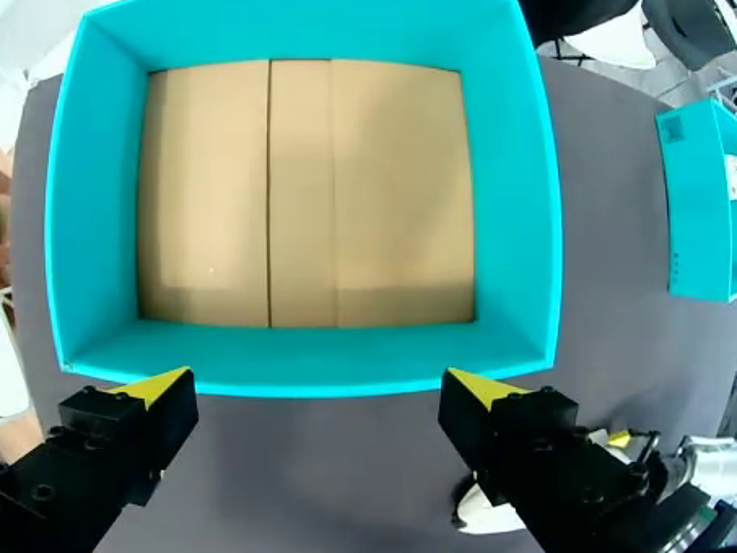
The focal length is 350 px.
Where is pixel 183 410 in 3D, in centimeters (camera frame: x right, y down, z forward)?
(-5.9, 4.6, 9.6)

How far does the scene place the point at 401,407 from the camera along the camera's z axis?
36.4 centimetres

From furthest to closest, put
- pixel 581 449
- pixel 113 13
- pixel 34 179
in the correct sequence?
1. pixel 34 179
2. pixel 113 13
3. pixel 581 449

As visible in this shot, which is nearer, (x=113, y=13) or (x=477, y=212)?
(x=113, y=13)

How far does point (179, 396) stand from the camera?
0.309 feet

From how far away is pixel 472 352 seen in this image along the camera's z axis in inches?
10.22

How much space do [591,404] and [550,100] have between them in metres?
0.429

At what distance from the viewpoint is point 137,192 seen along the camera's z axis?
293 millimetres

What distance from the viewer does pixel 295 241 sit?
1.063 ft

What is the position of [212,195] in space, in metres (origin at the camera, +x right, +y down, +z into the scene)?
(-0.153, -0.078, 0.307)

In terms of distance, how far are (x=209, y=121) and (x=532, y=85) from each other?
0.304 meters

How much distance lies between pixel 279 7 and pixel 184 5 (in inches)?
3.16

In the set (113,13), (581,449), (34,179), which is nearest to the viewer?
(581,449)

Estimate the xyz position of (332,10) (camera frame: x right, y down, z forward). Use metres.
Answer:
(-0.022, -0.221, 0.224)

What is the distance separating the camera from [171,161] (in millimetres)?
296

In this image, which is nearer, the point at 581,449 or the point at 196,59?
the point at 581,449

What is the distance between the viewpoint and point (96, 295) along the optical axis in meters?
0.226

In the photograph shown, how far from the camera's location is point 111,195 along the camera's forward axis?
24.5 cm

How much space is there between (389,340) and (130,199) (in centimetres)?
29.0

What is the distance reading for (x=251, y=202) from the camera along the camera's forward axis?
1.028 feet

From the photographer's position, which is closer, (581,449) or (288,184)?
(581,449)

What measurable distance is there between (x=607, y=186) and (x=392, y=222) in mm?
324

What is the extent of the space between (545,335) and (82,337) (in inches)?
14.02
